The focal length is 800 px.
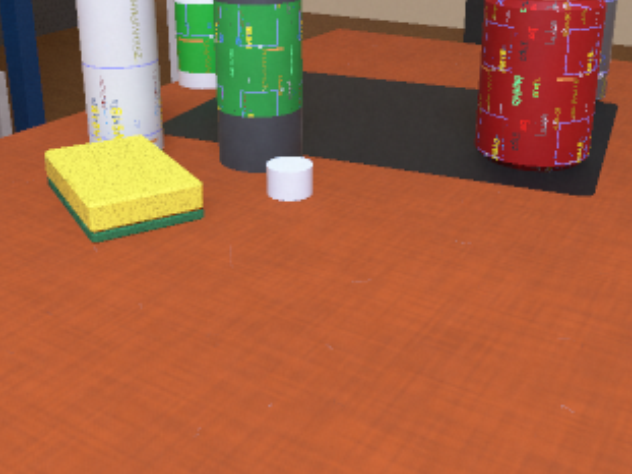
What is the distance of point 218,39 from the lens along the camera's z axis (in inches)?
20.56

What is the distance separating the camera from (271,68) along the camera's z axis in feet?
1.699

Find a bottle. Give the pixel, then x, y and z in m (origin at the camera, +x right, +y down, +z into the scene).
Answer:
(257, 9), at (-0.038, -0.146, 0.500)

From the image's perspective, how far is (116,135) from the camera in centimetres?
55.0

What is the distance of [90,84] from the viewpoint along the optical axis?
1.775 ft

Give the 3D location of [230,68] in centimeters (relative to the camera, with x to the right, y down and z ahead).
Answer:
(-5.7, -11.2, 52.2)

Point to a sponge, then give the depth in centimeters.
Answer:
(122, 188), 46.0 centimeters

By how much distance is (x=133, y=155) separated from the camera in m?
0.510

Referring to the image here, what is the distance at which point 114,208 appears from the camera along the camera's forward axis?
446 millimetres

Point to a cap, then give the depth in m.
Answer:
(289, 178), 0.497 m

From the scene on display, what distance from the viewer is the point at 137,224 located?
1.503 ft

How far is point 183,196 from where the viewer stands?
1.529 ft

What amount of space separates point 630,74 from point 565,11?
1.122 ft

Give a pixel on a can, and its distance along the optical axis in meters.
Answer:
(118,51), 0.525 meters

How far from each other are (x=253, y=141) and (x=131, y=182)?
0.334 ft

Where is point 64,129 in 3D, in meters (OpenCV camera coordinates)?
(-0.204, -0.087, 0.637)
